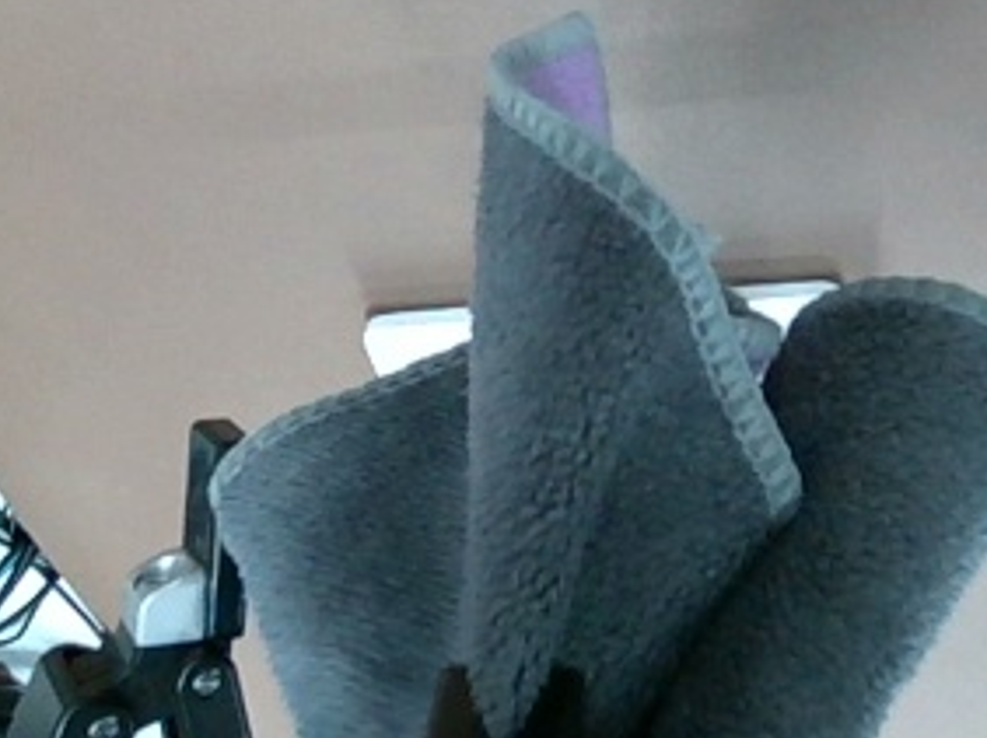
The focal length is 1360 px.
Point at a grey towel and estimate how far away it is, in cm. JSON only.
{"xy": [561, 494], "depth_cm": 15.1}
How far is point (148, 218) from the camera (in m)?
0.621
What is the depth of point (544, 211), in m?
0.155
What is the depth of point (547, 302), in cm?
15.5
